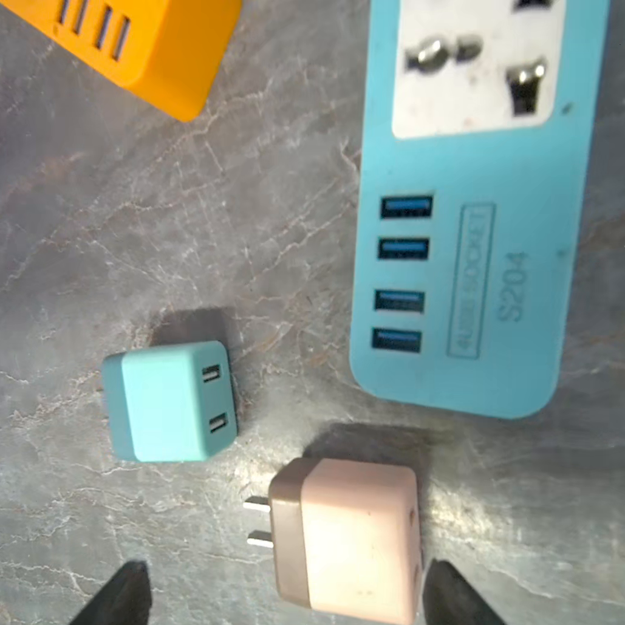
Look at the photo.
Operator: If I rotate the picture 90 degrees clockwise, is the gripper below or above the teal plug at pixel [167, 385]? Answer in JSON.
Robot: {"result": "below"}
Operator: If a perception system reported the teal plug's side relative to the gripper in the camera view without error, which side would it report, left or right? Answer in JSON.
Robot: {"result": "left"}
